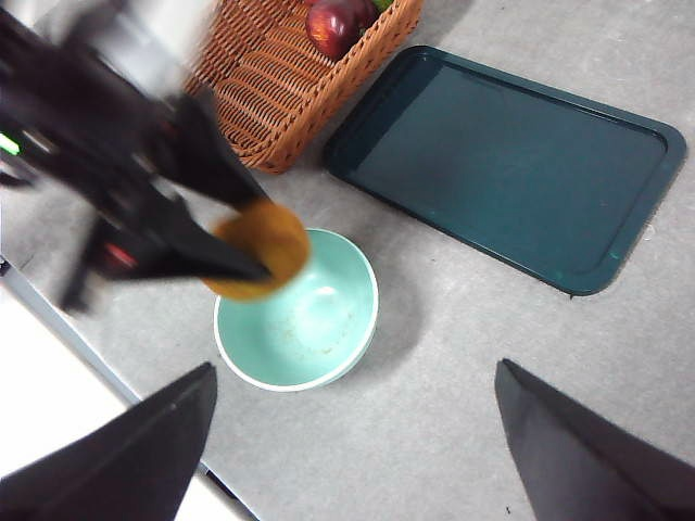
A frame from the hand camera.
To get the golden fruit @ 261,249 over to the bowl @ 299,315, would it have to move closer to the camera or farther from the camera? Farther.
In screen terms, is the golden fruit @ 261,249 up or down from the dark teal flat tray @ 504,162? Down.
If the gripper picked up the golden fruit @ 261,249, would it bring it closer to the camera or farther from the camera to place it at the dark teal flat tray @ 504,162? Farther.
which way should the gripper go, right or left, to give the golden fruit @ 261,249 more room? Right.
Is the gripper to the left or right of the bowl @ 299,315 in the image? Right.
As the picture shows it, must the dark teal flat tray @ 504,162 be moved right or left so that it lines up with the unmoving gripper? Left.
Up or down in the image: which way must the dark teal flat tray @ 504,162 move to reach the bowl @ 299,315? Down.
